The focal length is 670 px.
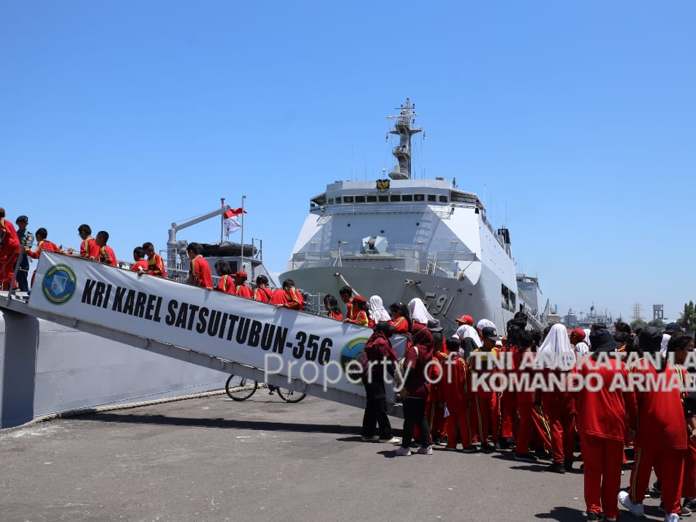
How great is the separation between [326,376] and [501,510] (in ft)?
15.1

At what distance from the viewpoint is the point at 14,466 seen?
677 centimetres

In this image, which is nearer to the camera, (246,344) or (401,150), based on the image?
(246,344)

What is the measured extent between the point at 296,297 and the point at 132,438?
3258mm

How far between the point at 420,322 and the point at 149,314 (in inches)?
163

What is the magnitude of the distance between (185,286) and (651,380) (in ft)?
23.0

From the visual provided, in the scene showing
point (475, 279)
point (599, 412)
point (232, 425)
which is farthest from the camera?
point (475, 279)

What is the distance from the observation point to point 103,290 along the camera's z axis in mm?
10162

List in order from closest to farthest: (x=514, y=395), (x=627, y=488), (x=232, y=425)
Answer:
(x=627, y=488) < (x=514, y=395) < (x=232, y=425)

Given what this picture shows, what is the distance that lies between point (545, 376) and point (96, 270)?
675 centimetres

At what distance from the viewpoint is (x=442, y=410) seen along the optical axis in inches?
342

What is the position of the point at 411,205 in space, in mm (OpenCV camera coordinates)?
(2188, -1908, 23020)

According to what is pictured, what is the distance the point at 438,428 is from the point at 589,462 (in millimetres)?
3743

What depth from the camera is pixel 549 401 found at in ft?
23.7

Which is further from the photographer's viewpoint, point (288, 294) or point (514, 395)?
point (288, 294)

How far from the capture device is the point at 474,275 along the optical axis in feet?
67.7

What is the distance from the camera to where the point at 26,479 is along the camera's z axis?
620 centimetres

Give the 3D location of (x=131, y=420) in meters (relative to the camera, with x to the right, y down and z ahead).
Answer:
(-3.28, 2.41, 10.19)

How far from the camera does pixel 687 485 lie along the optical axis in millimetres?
5571

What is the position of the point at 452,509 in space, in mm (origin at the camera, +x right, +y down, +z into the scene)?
(845, 2004, 5354)

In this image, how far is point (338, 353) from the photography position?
9.66 metres

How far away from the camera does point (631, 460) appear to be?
26.1 ft

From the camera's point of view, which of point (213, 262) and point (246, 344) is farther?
point (213, 262)
